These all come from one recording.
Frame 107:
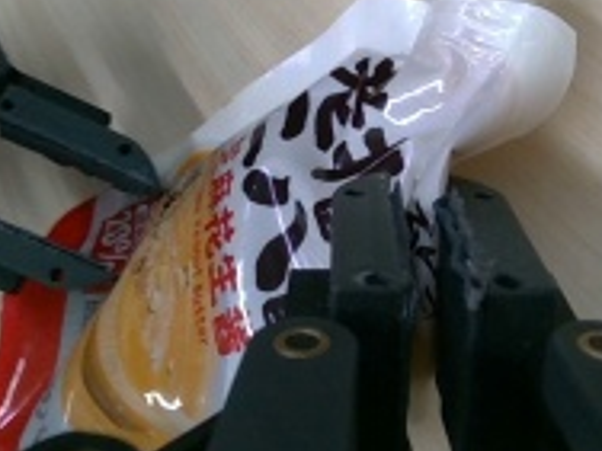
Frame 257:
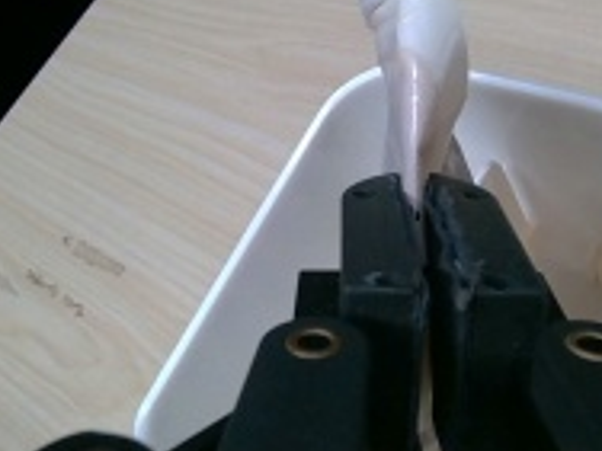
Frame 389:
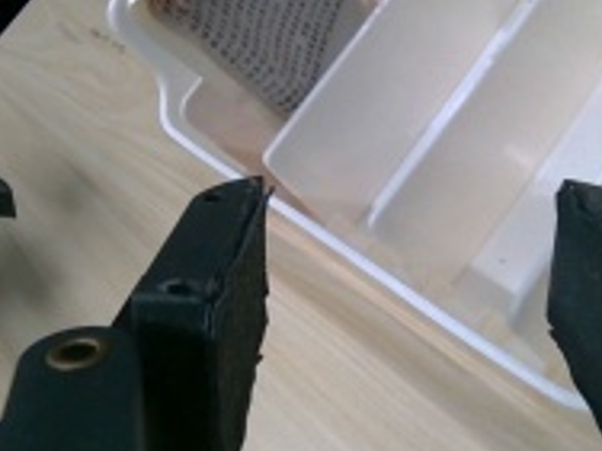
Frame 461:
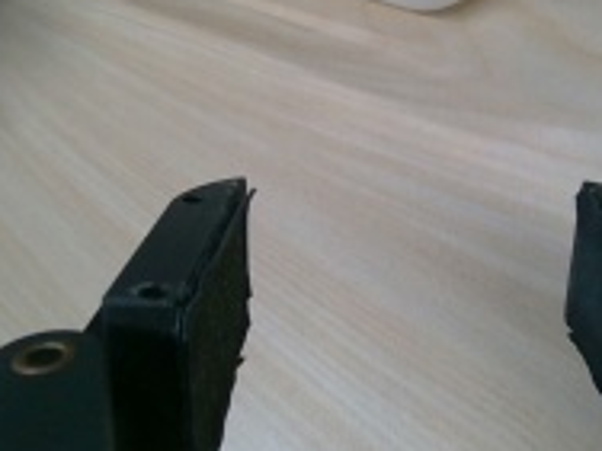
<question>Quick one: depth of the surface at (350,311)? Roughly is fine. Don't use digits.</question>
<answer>nineteen centimetres</answer>
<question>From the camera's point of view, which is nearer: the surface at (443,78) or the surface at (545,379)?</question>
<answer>the surface at (545,379)</answer>
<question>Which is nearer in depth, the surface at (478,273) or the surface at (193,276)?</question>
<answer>the surface at (193,276)</answer>
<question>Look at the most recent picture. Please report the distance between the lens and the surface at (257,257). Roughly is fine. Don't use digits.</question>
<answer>twenty-one centimetres</answer>
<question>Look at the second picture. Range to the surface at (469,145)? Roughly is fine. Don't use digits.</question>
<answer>twenty centimetres</answer>
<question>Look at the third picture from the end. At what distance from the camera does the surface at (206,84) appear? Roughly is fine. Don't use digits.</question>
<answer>thirty-six centimetres</answer>
